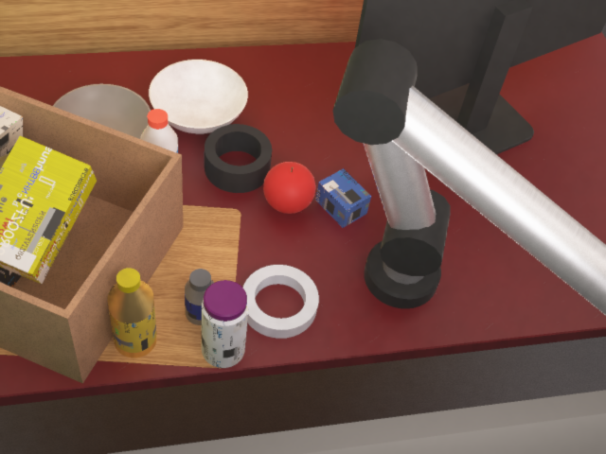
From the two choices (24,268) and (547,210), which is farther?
(24,268)

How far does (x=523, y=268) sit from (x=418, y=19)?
430 millimetres

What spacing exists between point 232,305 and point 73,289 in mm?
289

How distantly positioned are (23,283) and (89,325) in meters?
0.20

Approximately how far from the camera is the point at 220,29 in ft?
5.35

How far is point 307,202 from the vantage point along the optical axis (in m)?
1.34

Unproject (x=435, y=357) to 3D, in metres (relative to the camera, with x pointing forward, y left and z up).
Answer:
(2.179, -0.339, -0.336)

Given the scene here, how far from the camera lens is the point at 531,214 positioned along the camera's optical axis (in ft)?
3.36

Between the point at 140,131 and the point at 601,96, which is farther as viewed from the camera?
the point at 601,96

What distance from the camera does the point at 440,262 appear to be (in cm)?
118.9

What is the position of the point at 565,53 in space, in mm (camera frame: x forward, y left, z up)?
(1695, -524, 347)

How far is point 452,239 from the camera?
54.25 inches

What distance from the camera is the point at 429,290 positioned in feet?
4.17

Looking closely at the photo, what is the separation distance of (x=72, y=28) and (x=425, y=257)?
2.677ft

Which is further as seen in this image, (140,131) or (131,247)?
(140,131)

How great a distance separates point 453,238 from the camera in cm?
137.9

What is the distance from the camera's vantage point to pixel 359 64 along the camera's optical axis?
101.6cm
